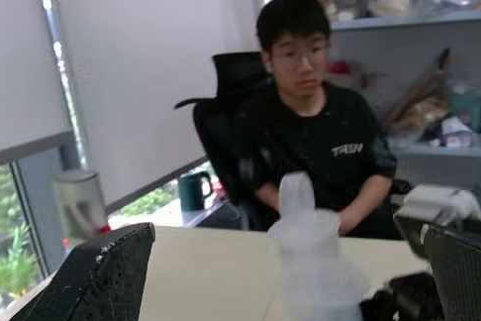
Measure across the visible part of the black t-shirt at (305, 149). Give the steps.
Physical size ≈ 41.5 cm
Opposite edges: (241, 155), (386, 142)
Apparent size = √((386 − 241)² + (155 − 142)²) = 146 px
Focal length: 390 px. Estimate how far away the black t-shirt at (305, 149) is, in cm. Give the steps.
Depth = focal length × physical size / apparent size = 390 × 41.5 / 146 = 110.9 cm
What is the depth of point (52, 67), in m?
0.86
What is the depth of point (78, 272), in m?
0.07
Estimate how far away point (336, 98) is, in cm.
105.2
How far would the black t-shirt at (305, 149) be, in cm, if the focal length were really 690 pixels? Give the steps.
Depth = focal length × physical size / apparent size = 690 × 41.5 / 146 = 196.1 cm
